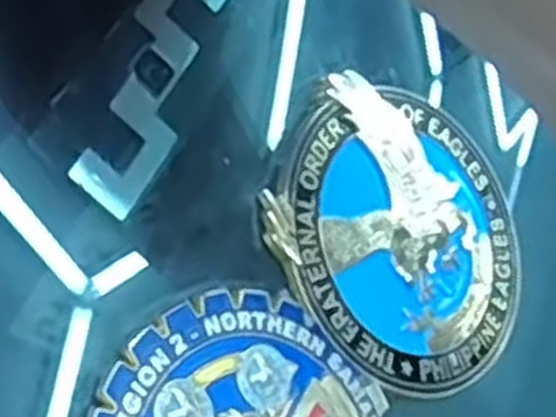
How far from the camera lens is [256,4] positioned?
0.225 m

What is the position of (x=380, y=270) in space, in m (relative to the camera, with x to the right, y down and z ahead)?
(0.022, 0.014, 0.221)

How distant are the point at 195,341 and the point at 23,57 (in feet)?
0.206

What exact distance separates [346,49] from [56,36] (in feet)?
0.245

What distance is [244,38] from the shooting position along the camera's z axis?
22.2 centimetres

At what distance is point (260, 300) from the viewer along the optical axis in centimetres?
19.8

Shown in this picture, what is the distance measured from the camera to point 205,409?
183mm

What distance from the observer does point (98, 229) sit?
7.32 inches

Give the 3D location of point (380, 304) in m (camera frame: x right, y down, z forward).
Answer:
(0.022, 0.021, 0.218)

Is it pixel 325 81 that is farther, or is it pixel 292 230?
pixel 325 81

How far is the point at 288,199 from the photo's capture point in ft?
0.687

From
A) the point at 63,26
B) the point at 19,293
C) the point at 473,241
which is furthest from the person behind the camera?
the point at 473,241

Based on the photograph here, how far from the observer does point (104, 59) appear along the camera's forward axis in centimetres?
19.6

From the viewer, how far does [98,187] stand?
18.9 centimetres

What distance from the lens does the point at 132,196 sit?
0.632ft

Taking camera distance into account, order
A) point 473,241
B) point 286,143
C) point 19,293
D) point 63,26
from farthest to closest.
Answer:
point 473,241
point 286,143
point 63,26
point 19,293

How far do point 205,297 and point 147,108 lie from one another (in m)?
0.041

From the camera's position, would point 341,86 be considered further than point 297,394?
Yes

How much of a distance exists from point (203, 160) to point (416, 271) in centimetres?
5.7

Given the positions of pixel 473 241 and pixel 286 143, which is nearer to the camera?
pixel 286 143

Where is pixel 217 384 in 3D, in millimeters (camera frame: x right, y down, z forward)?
(-12, 34, 187)

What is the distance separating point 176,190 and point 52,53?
1.42 inches
